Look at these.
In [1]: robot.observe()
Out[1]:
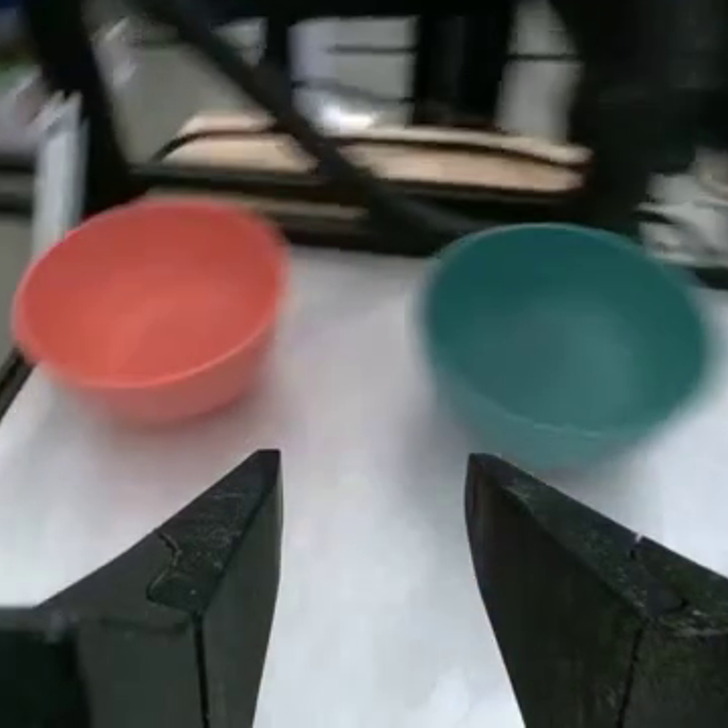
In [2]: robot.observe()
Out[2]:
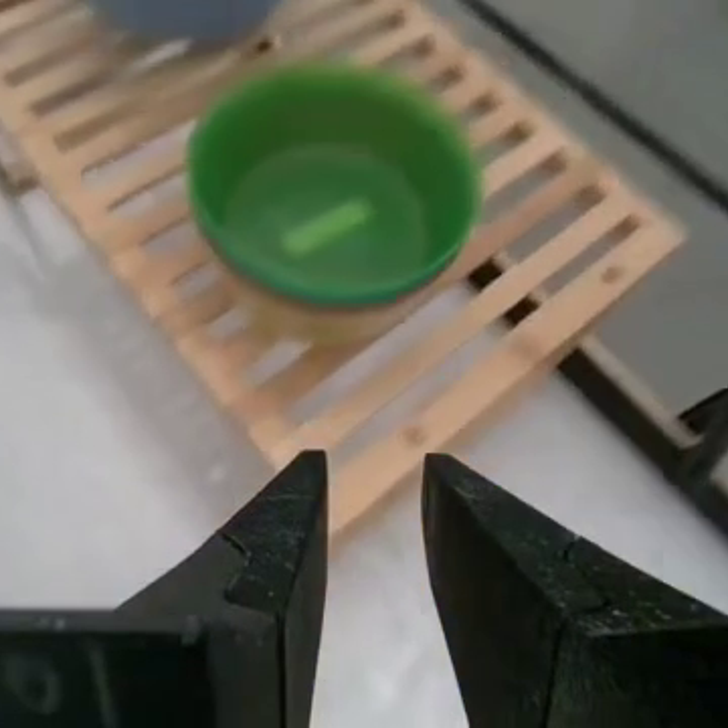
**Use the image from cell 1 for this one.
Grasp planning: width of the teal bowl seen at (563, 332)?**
5.6 inches

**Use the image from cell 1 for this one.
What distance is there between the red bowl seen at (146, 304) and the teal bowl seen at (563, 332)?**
10.5 inches

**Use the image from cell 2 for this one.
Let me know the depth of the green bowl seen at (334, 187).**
12.0 inches

